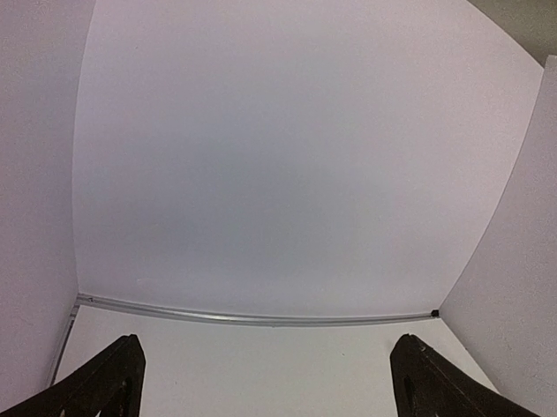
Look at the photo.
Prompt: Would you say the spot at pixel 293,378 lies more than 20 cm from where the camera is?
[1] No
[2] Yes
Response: 2

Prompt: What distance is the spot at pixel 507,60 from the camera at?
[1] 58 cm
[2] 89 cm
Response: 1

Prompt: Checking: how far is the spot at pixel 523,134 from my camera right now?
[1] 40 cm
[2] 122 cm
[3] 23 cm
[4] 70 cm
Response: 4

